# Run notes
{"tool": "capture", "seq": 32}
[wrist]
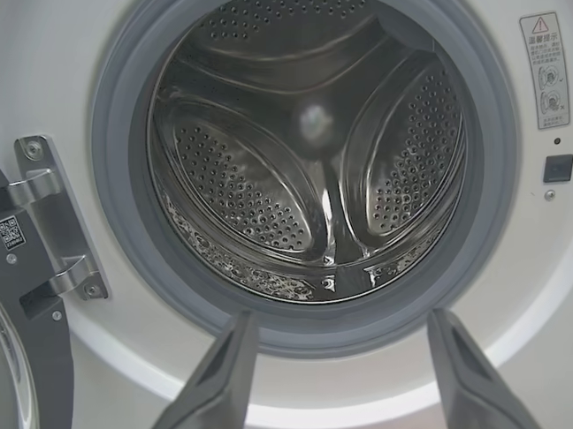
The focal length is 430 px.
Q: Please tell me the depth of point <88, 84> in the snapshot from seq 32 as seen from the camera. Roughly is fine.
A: About 35 cm.
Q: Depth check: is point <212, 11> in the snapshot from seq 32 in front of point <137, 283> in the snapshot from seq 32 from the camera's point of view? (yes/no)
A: Yes.
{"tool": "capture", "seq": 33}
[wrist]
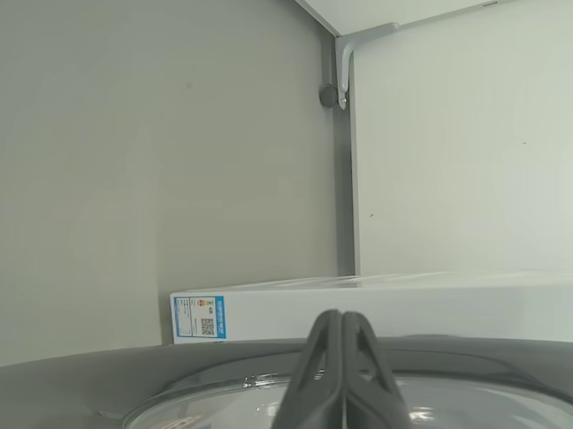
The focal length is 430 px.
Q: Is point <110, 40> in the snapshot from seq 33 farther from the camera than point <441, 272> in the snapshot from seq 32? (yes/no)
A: Yes.
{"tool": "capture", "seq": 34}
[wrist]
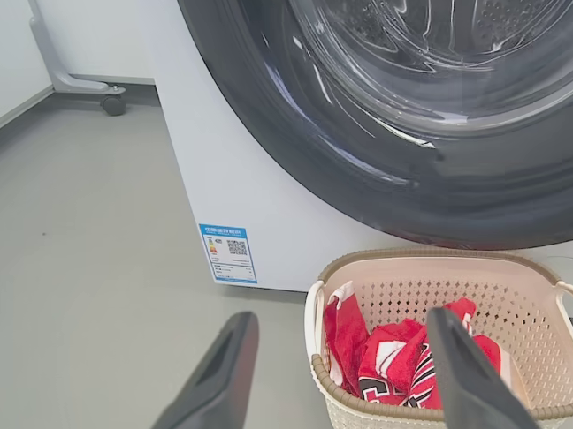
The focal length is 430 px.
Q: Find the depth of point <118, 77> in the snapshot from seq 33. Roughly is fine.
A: About 69 cm.
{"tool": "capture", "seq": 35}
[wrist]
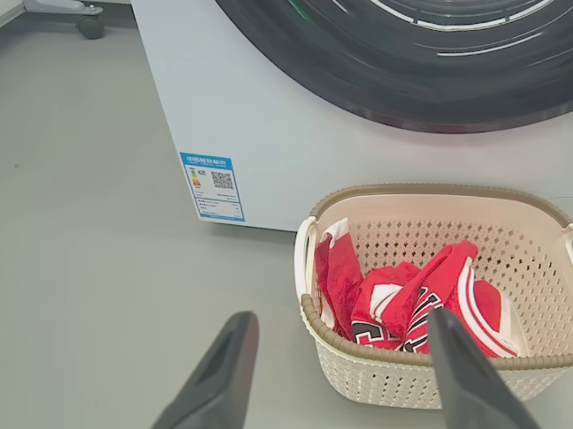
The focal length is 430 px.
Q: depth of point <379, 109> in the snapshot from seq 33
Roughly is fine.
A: About 107 cm.
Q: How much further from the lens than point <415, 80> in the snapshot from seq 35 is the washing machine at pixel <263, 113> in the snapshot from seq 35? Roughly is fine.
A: About 10 cm.
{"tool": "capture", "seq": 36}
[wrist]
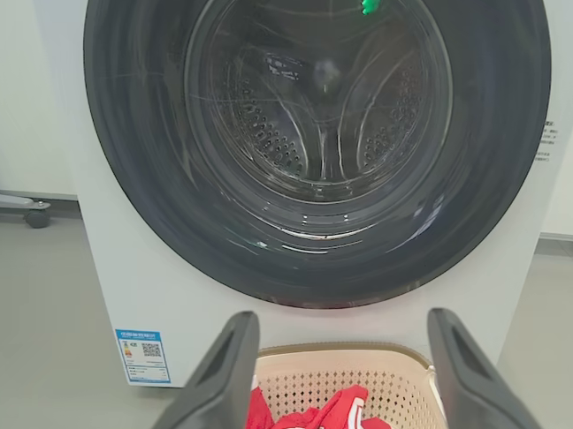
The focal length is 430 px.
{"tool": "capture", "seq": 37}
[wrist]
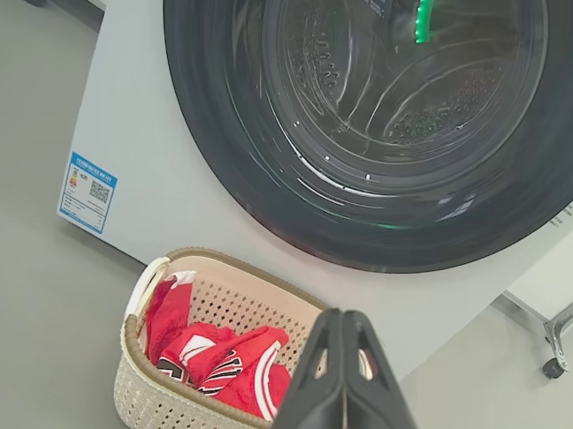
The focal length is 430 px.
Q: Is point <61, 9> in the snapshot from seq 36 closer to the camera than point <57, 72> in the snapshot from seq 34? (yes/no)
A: Yes.
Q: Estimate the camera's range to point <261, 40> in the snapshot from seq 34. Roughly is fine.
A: About 46 cm.
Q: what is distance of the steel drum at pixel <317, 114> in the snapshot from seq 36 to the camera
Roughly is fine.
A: About 57 cm.
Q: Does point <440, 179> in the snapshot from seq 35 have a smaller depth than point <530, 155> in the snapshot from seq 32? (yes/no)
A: No.
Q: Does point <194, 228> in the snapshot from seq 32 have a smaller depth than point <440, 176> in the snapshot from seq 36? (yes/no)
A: Yes.
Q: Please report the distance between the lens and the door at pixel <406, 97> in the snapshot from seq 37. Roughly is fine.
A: About 54 cm.
